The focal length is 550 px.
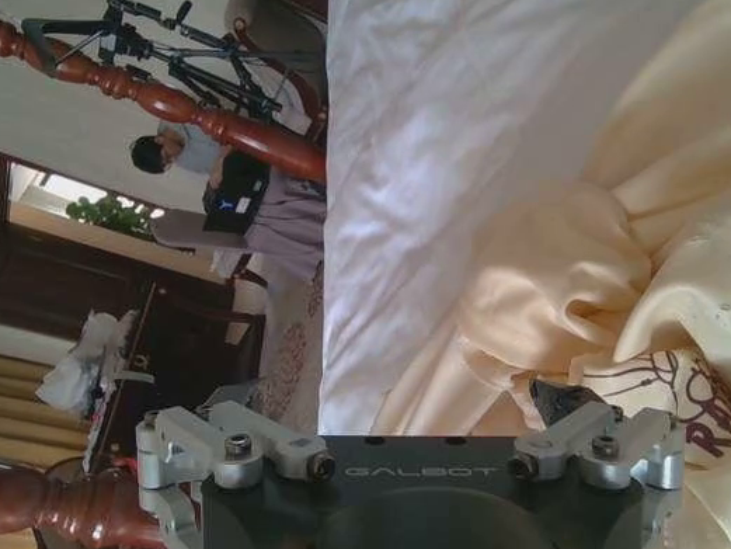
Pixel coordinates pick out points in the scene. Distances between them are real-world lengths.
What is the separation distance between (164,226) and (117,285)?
2.26m

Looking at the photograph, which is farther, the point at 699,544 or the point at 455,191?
the point at 455,191

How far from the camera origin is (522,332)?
29.4 cm

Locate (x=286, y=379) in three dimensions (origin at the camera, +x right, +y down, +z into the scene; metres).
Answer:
(-0.425, 0.569, 3.006)

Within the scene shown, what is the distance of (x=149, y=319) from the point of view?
3469mm

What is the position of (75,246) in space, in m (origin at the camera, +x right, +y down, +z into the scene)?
(-2.578, -0.252, 4.900)

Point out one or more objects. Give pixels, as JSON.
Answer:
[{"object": "clothes", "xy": [662, 243]}]

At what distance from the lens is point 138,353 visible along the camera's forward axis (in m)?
3.28

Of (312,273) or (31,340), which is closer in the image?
(312,273)

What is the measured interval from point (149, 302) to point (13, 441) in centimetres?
164.7

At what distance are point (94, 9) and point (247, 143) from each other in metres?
2.78

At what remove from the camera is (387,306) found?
1.969 feet

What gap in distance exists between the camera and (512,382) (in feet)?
1.01

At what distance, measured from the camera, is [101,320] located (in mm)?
3490

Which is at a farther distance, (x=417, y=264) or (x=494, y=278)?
(x=417, y=264)

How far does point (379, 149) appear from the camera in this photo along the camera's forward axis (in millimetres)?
748

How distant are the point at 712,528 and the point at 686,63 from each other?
0.698ft

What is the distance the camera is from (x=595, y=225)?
284mm
